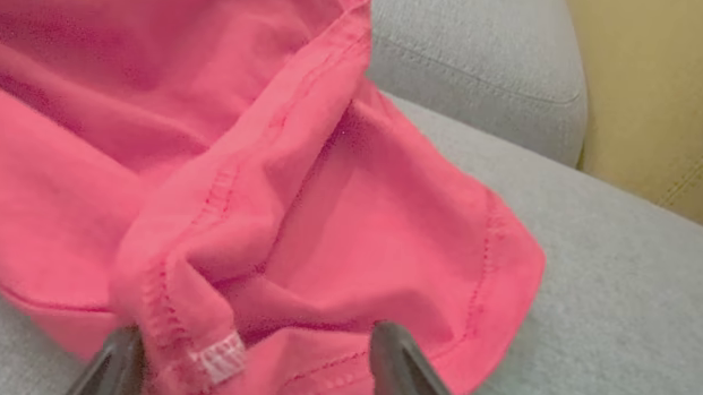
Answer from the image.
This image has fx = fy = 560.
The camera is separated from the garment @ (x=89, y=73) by 0.160 meters.
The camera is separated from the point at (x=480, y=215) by 0.178 meters.
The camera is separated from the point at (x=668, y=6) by 0.519 meters.
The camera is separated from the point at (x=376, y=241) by 0.168 meters.
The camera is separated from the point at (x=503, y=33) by 0.492 meters.
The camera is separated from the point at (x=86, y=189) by 0.125 meters.
